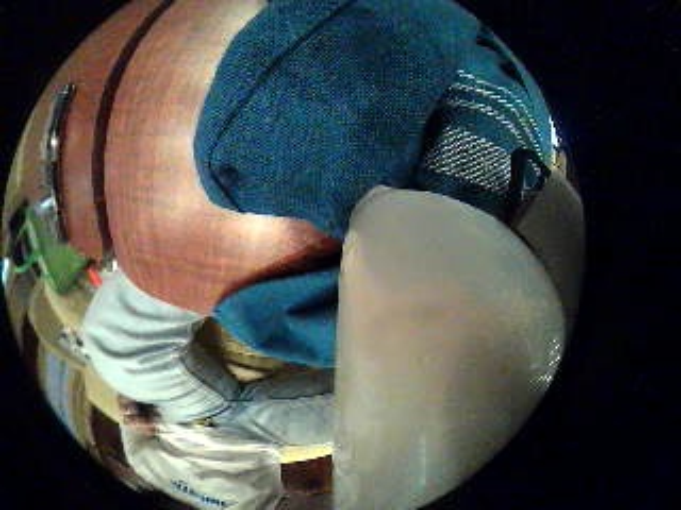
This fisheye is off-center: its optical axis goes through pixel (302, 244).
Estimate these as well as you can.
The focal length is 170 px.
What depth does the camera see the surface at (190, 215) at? 101 millimeters
